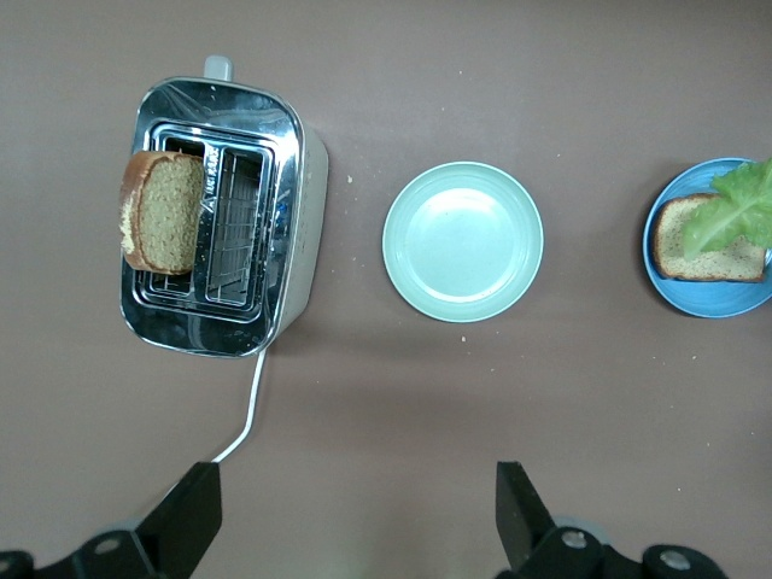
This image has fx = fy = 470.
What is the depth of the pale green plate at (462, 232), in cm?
58.1
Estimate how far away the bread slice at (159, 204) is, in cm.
38.8
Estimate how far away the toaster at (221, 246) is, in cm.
42.0
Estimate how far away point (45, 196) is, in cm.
59.5
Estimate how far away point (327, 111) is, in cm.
57.9
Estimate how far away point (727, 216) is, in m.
0.568
